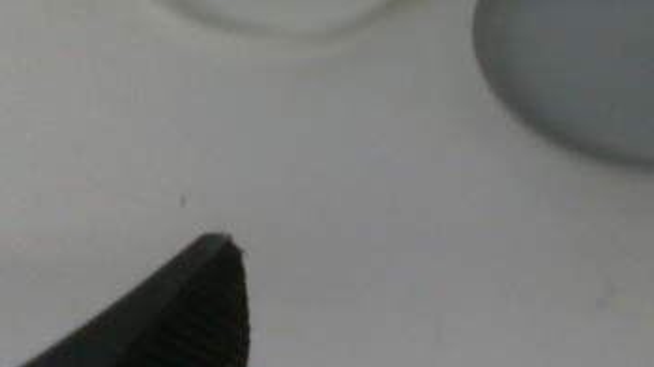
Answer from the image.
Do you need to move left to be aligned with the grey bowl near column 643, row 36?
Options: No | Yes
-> No
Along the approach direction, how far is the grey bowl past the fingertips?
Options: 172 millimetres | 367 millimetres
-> 367 millimetres
